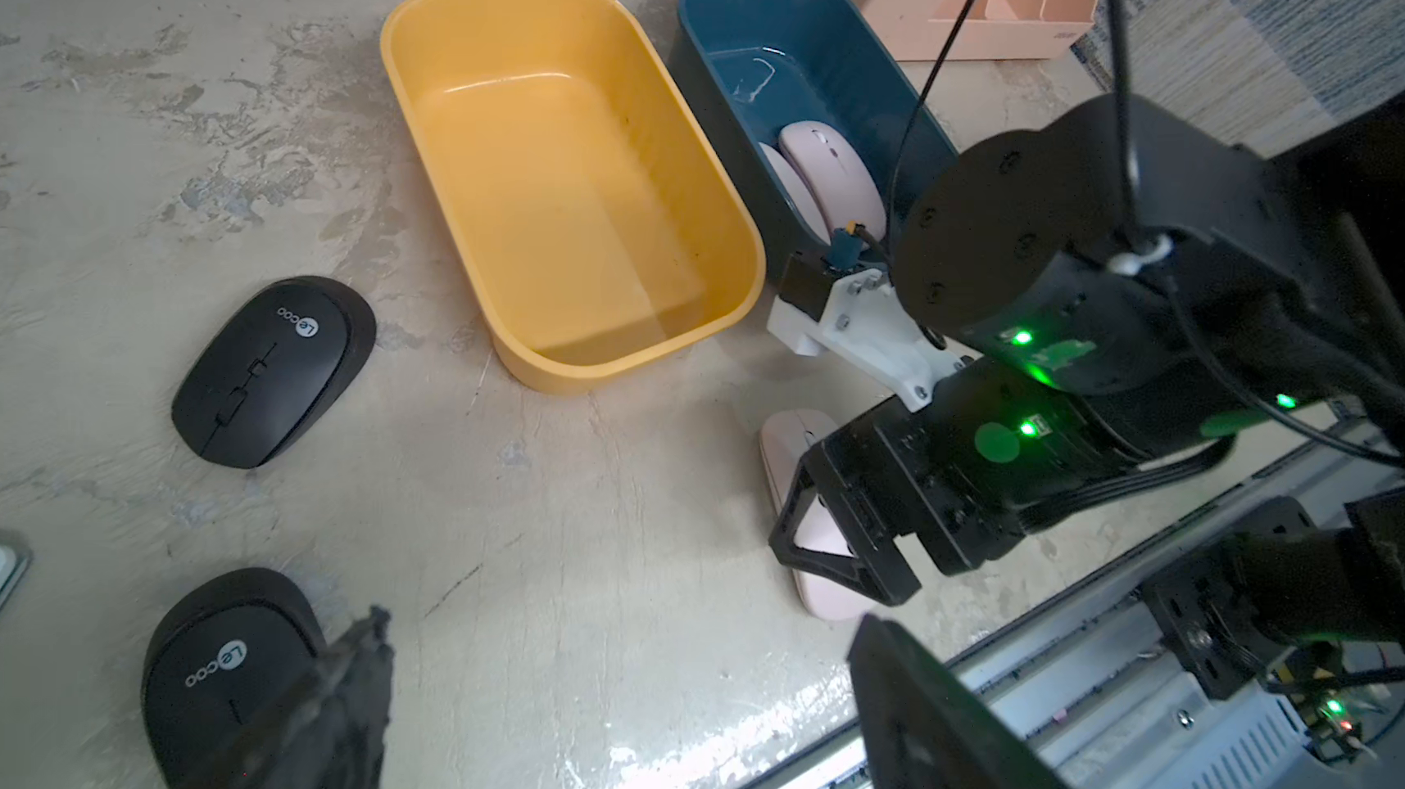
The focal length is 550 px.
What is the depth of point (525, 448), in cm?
29.8
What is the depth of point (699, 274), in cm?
35.9
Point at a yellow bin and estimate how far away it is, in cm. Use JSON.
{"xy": [591, 205], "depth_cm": 36.5}
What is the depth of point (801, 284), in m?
0.276
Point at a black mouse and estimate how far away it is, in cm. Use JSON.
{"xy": [285, 355], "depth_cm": 25.7}
